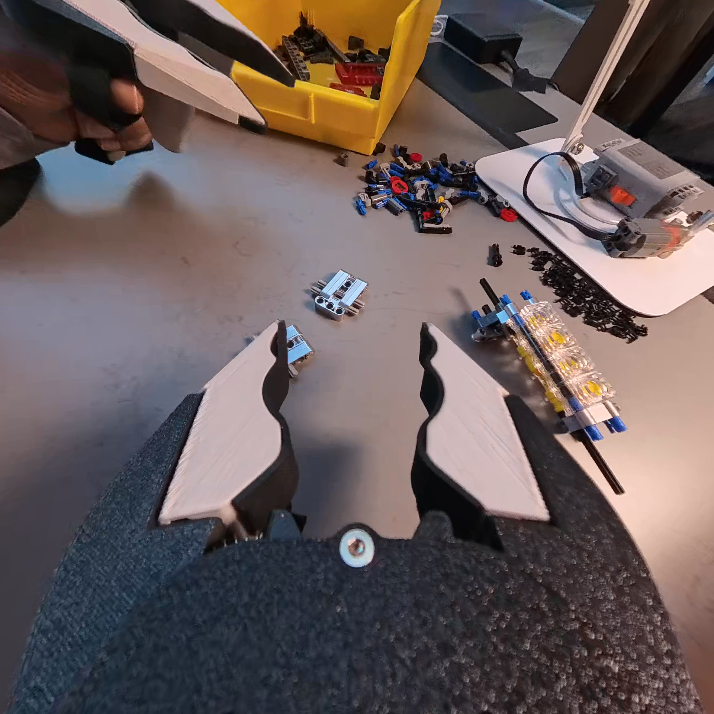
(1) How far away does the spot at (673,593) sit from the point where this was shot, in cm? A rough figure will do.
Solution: approx. 15 cm
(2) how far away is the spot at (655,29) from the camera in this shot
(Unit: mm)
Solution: approx. 1562 mm
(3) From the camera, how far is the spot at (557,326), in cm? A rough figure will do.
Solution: approx. 17 cm
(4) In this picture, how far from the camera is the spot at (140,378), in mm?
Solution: approx. 183 mm
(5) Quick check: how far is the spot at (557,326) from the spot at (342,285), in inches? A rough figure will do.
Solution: approx. 6 in
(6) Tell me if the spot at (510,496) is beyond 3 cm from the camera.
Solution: yes
